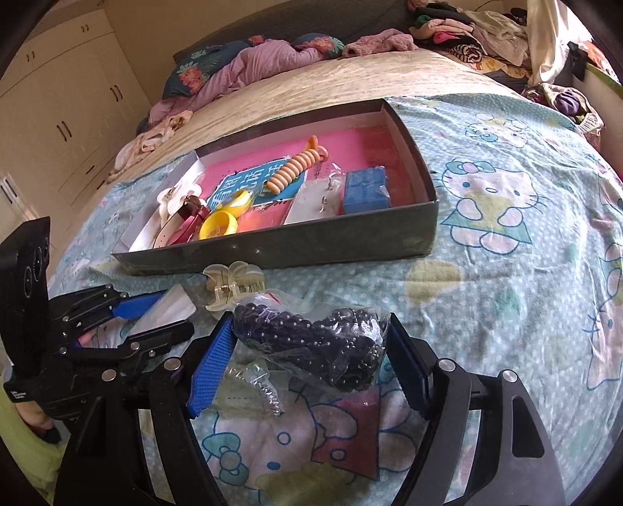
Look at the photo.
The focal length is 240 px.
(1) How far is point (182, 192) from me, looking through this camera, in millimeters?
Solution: 236
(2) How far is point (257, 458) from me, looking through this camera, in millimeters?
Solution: 93
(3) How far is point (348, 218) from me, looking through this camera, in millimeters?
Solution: 120
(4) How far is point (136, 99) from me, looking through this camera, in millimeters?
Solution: 1733
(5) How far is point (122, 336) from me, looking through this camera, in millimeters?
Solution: 171
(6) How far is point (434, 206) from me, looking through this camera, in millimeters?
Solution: 108
